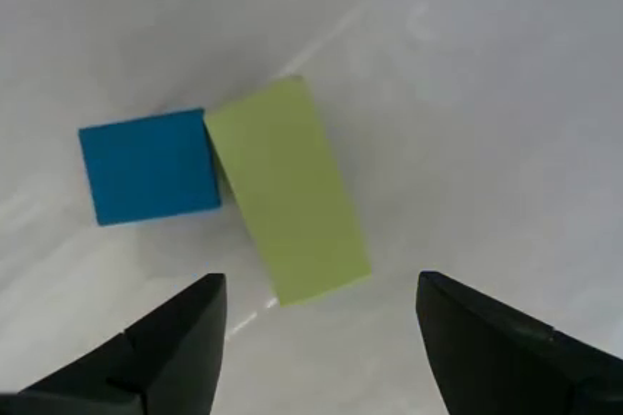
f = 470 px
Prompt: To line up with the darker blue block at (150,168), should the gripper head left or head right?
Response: Left.

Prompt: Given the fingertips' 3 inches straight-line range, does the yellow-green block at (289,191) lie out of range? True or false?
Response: False.

